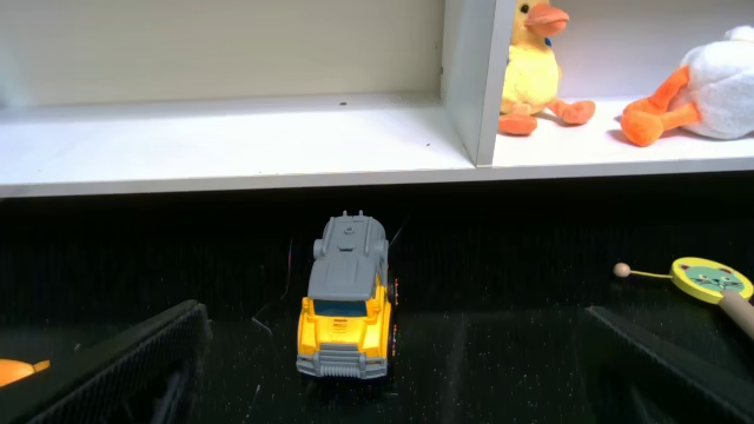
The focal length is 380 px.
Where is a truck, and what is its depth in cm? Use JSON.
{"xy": [346, 325], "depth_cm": 23.4}
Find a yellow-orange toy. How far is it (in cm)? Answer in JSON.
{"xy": [540, 19], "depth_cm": 32.6}
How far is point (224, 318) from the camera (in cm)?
29.9
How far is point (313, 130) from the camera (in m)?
0.37
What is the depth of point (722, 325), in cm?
27.7
